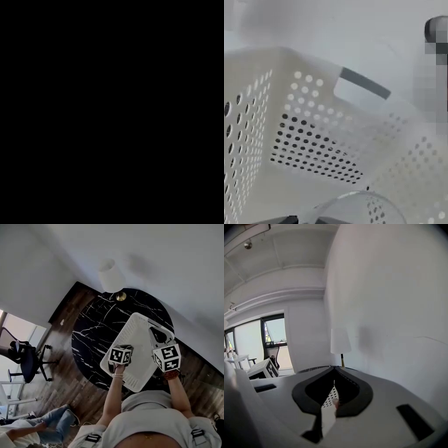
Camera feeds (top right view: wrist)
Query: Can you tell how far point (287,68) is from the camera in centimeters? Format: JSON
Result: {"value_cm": 18.0}
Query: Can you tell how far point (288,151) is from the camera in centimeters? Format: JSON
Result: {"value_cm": 23.4}
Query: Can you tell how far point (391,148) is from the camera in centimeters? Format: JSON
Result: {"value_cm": 24.7}
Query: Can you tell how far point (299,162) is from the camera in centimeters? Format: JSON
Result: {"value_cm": 24.6}
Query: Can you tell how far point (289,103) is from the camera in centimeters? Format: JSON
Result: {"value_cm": 20.2}
